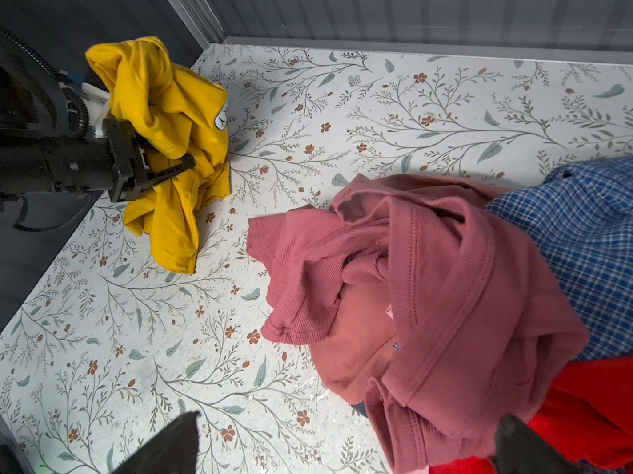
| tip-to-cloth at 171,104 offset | 20.7cm to the left, 8.2cm up and 33.9cm forward. |
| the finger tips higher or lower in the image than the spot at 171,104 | Lower. |
